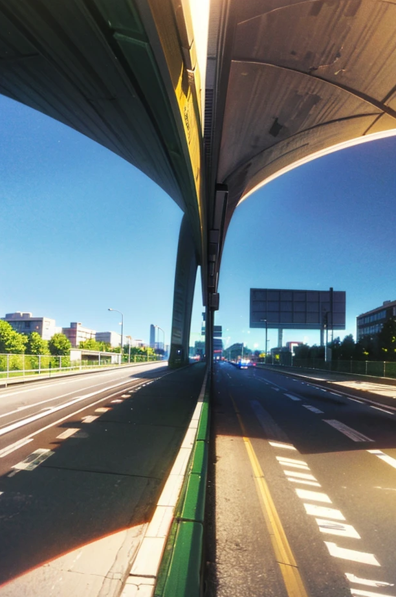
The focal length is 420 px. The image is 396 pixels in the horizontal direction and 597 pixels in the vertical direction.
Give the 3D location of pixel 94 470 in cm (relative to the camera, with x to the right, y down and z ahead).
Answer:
(-167, 277, 666)

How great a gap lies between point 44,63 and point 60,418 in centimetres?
906

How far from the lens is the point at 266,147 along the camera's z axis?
55.5 ft

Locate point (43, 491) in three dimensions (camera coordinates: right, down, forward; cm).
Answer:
(-205, 256, 547)

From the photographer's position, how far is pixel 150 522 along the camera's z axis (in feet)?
13.4

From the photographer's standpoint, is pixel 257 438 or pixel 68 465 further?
pixel 257 438

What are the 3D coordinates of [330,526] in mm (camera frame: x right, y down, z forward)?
(1455, 2492, 4577)

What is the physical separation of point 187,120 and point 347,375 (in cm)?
3804

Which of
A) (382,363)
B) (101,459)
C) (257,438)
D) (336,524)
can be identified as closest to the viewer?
(336,524)

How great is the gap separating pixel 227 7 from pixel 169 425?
32.4 feet

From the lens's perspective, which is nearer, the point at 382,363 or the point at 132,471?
the point at 132,471

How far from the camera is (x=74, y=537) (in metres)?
4.13

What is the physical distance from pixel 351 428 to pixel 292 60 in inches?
396

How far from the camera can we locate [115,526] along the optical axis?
4.46 metres

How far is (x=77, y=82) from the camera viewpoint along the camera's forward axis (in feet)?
33.0

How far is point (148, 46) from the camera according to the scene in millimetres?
5711

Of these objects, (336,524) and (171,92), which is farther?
(171,92)

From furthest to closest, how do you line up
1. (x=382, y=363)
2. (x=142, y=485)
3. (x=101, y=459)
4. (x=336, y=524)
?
1. (x=382, y=363)
2. (x=101, y=459)
3. (x=142, y=485)
4. (x=336, y=524)

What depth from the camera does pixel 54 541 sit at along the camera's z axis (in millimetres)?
4000

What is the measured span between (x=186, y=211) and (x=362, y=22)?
27.0 feet

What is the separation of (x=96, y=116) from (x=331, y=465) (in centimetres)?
1131

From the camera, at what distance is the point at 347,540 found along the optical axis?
4.21 meters

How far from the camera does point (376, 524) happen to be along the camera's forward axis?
182 inches
